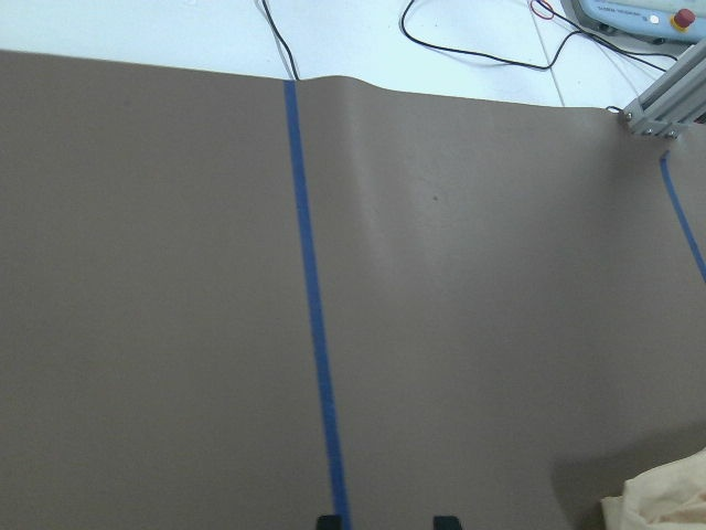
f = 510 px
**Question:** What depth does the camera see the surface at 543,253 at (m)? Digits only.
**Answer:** 0.460

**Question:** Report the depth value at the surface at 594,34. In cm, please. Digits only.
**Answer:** 79.4

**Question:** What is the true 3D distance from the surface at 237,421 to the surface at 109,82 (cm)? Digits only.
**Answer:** 28.6

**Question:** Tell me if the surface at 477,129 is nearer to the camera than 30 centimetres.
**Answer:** No.

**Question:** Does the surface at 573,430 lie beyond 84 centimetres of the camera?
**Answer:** No.

